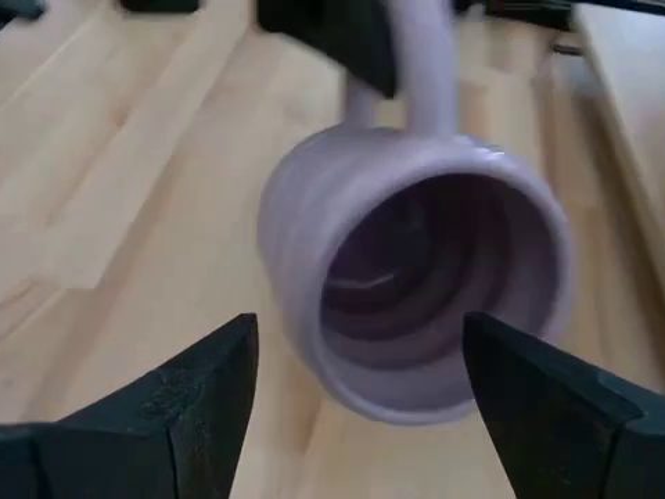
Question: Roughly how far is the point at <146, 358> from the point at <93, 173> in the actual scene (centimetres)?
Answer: 14.3 centimetres

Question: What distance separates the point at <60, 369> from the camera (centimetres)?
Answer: 22.7 centimetres

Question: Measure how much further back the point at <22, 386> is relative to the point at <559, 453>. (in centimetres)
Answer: 14.9 centimetres

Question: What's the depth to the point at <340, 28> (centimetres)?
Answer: 14.4 centimetres

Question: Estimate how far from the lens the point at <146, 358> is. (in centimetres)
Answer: 23.6 centimetres

